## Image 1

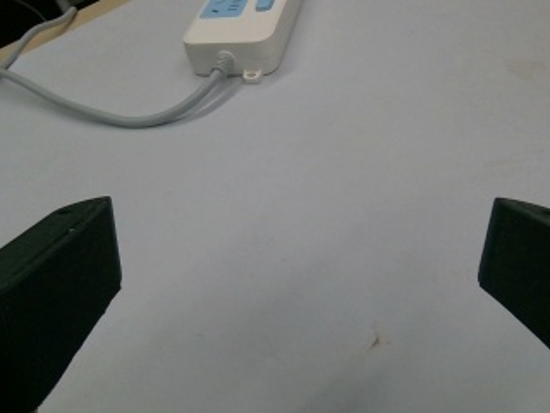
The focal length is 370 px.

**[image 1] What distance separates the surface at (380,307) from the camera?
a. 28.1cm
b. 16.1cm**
b

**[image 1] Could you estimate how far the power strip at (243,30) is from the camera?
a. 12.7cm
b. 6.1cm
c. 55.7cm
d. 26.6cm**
d

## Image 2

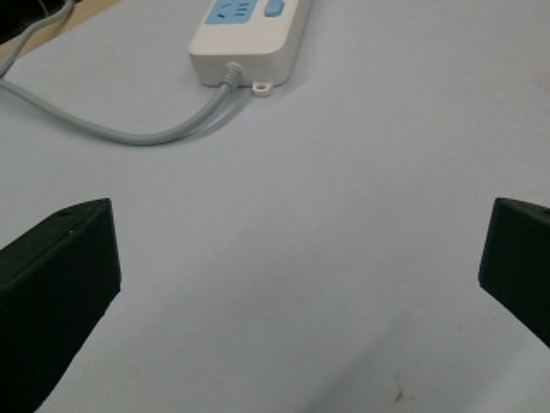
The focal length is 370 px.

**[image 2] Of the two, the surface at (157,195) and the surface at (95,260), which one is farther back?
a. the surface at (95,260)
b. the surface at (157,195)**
b

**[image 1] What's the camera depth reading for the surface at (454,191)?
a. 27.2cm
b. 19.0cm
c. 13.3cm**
b

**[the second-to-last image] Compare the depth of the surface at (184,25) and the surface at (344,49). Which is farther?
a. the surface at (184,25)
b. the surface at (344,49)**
a

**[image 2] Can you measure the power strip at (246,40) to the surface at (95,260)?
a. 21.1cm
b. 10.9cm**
a

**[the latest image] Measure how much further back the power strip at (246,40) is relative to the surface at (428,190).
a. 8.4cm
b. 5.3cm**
b

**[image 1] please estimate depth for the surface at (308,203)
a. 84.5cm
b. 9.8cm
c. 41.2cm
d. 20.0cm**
d

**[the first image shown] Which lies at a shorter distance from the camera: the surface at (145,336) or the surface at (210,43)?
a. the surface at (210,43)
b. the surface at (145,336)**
b

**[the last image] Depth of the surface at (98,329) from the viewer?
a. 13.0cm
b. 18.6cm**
b

